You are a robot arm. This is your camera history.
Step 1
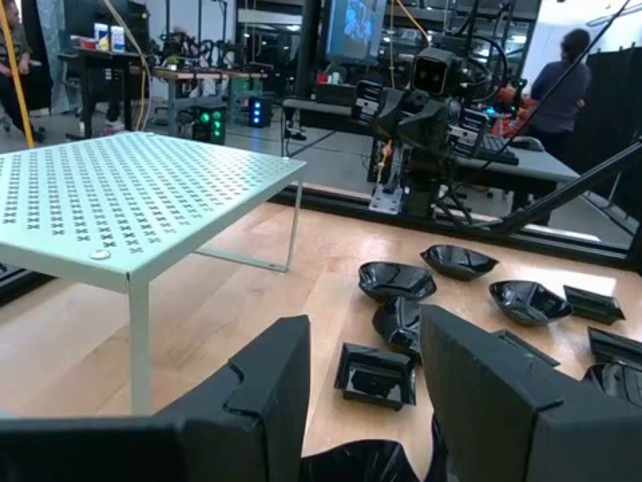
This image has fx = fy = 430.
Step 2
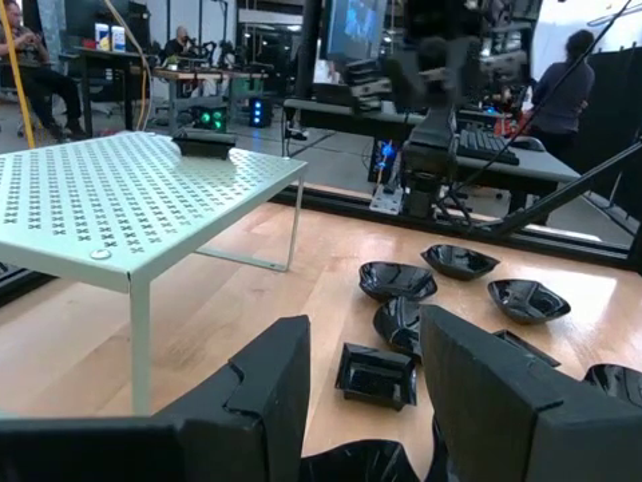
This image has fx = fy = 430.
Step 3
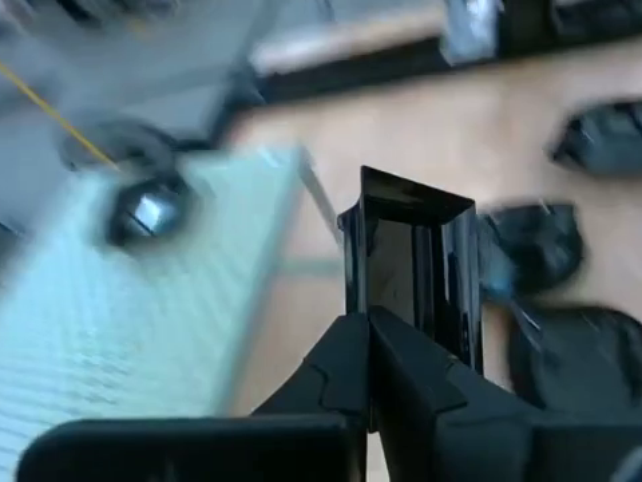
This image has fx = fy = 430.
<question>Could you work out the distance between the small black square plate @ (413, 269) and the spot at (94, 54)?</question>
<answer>approximately 4271 millimeters</answer>
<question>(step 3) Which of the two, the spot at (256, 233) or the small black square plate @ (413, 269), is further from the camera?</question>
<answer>the spot at (256, 233)</answer>
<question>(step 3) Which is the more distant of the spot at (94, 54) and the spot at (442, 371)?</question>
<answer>the spot at (94, 54)</answer>
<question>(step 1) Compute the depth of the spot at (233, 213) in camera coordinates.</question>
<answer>approximately 308 millimeters</answer>
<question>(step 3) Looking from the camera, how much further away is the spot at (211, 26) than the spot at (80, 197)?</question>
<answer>approximately 2650 millimeters</answer>
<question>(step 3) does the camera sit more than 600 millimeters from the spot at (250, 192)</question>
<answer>no</answer>
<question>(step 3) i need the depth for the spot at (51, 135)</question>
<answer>approximately 2840 millimeters</answer>
